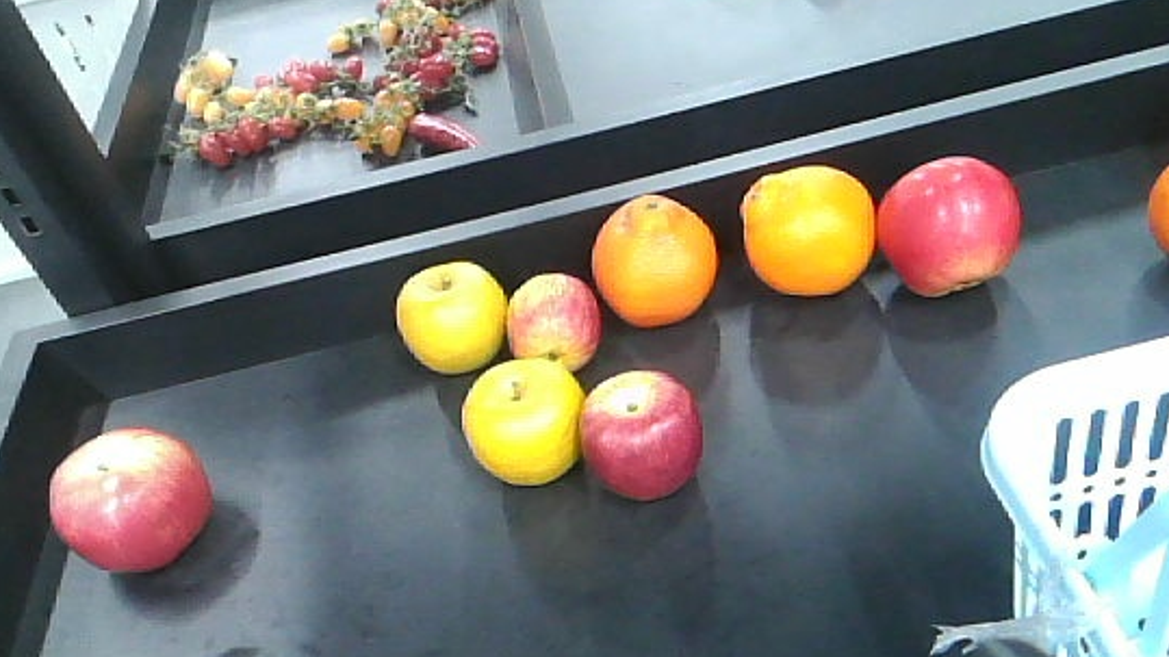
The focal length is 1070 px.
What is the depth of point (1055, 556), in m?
0.420
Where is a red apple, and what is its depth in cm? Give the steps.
Pixel: (133, 491)
Edge pixels: (131, 428), (131, 571)
Span in the image = 571 - 428 = 143 px
True span ≈ 9.1 cm
Distance = focal length × true span / span in the image = 1070 × 9.1 / 143 = 68.1 cm
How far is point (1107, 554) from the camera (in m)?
0.409
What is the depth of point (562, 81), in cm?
108.0
